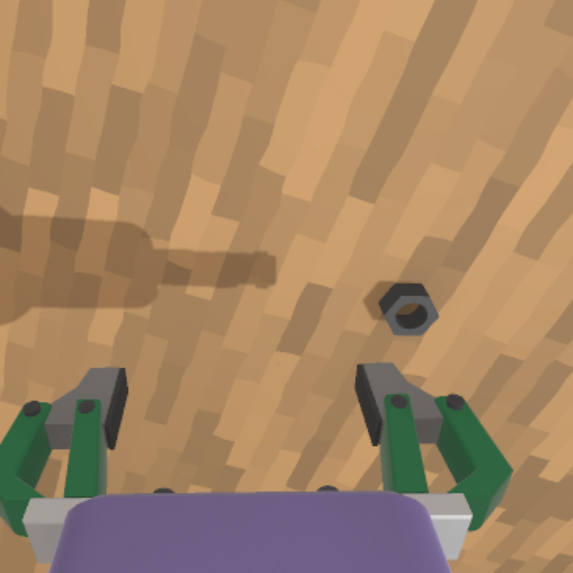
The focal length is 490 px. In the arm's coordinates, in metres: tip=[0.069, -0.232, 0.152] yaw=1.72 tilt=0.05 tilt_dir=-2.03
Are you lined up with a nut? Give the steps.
Nut: pixel (414, 318)
Where the gripper would land: (243, 280)
Gap right in the picture ≈ 0.071 m
Gap up in the picture ≈ -0.016 m
Picture right, in the arm's axes = (cos(yaw), sin(yaw)) = (cos(1.72), sin(1.72)) = (-0.149, 0.989)
Picture up, in the arm's axes = (-sin(yaw), cos(yaw)) = (-0.989, -0.149)
Move = gap right · picture right + gap up · picture up = 0.071 · (-0.149, 0.989) + (-0.016) · (-0.989, -0.149) = (0.005, 0.073) m
Target = tip + move = (0.069, -0.232) + (0.005, 0.073) = (0.074, -0.159) m
Distance to move = √(0.005² + 0.073²) = 0.073 m
Lined up (within 0.02 m)? 0.073 ≥ 0.02, so no
